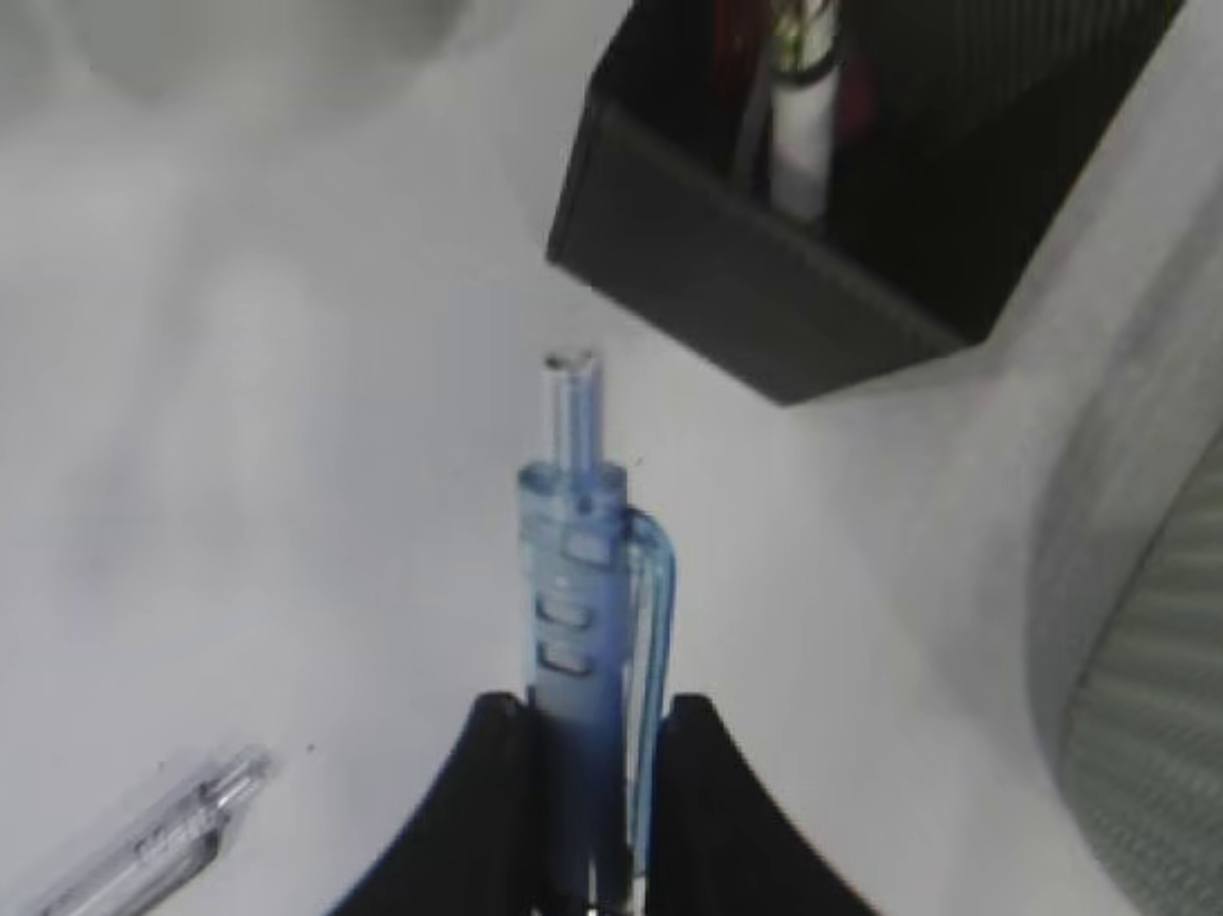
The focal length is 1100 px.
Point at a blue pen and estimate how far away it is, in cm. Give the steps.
Location: (599, 558)
Endpoints: (537, 716), (658, 712)
Size in pixels = sqrt((658 - 537)**2 + (716 - 712)**2) = 121 px
Actual size ~ 1.2 cm
Distance = focal length * actual size / size in pixels = 1100 * 1.2 / 121 = 10.9 cm
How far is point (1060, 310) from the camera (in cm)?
28.0
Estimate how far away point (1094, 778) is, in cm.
24.9
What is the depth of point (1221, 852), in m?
0.19
